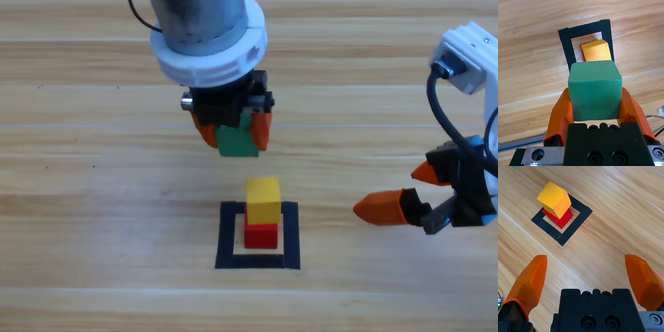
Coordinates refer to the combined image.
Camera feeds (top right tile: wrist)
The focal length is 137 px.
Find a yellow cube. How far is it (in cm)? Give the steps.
Position in the image: (596, 50)
Edges: (582, 54), (609, 49)
Apparent span = √((609 - 582)² + (54 - 49)²) = 27 px
Actual span ≈ 4.1 cm
Distance = focal length · actual span / apparent span = 137 · 4.1 / 27 = 20.8 cm
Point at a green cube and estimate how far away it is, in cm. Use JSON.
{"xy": [594, 90], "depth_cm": 10.7}
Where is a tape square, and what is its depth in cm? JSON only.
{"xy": [566, 46], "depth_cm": 27.6}
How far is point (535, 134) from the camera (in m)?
0.37
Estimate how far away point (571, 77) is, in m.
0.11
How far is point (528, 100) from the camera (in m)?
0.32
